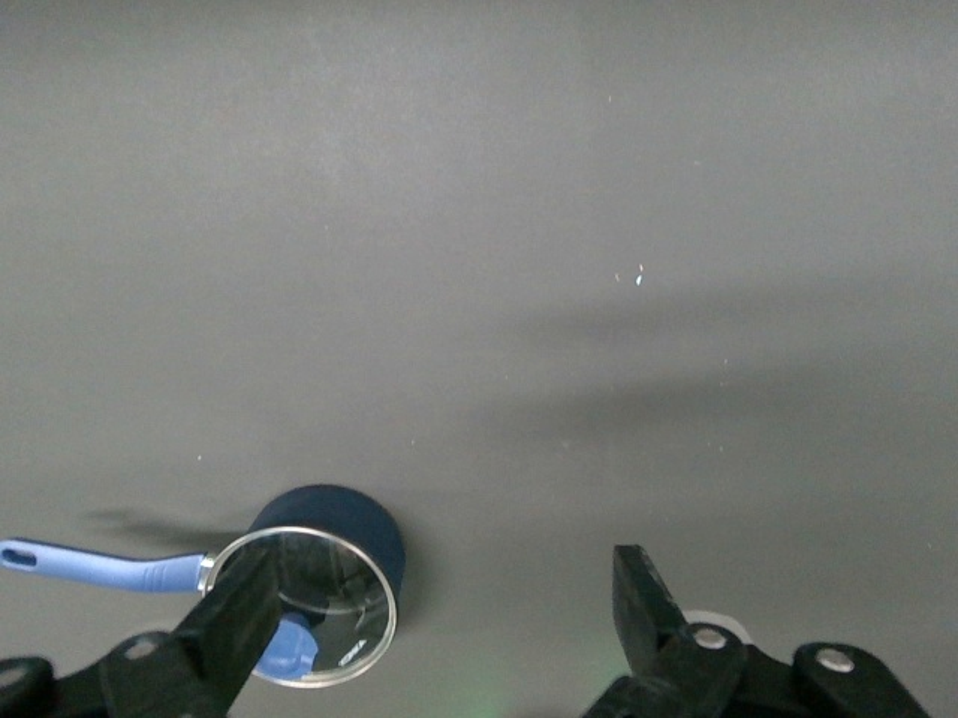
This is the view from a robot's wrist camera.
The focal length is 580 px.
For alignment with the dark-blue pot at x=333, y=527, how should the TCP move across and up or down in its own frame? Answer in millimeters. 124 millimeters to the left, 112 millimeters down.
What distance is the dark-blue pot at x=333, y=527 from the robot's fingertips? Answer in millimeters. ~378 millimeters.
